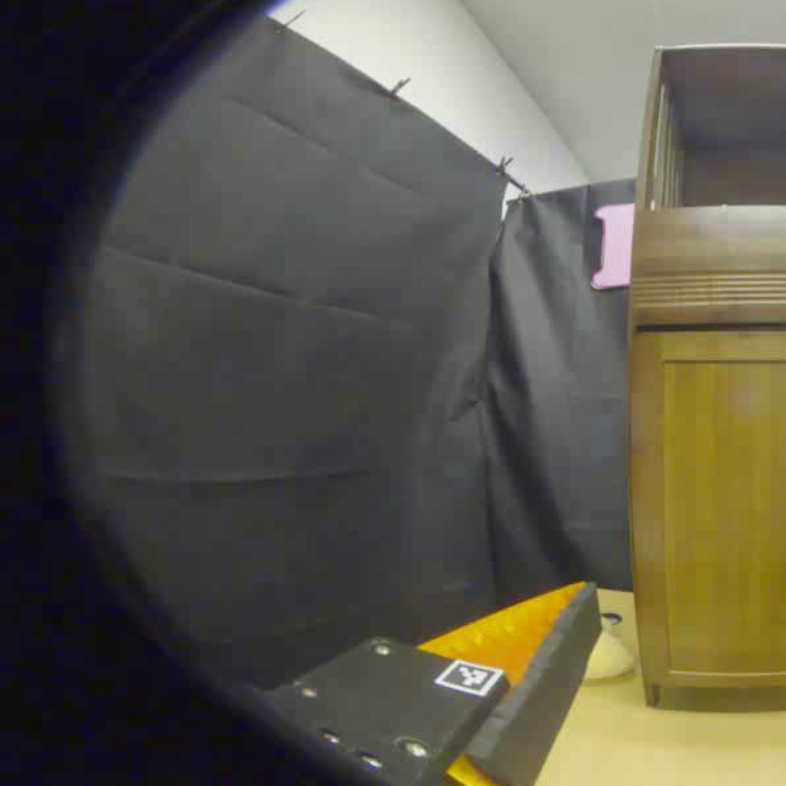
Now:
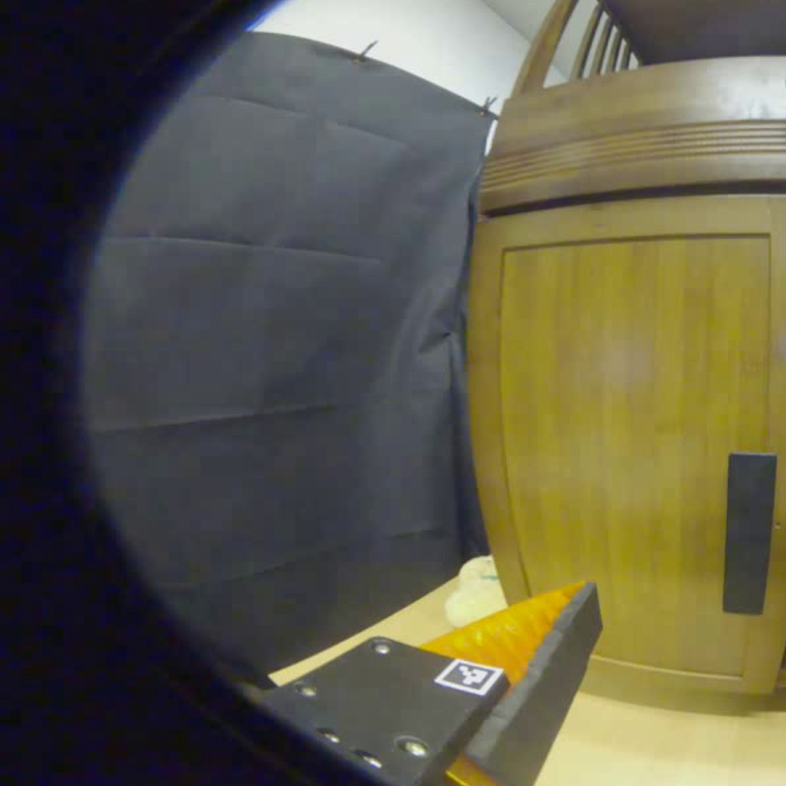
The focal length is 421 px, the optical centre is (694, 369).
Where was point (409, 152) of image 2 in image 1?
[437, 223]
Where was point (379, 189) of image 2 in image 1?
[410, 259]
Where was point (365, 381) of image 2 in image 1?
[399, 439]
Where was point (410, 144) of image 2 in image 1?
[438, 215]
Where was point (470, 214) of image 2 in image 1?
[492, 283]
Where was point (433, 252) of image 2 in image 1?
[459, 323]
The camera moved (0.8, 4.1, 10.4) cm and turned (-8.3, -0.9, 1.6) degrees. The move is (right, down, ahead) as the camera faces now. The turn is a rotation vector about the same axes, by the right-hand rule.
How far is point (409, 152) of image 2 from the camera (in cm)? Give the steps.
Match in image 1: (437, 223)
Lens distortion: too large to triangulate
Depth by eye ~ 57.7 cm
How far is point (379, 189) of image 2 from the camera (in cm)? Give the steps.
Match in image 1: (410, 259)
Lens distortion: too large to triangulate
Depth by eye ~ 52.2 cm
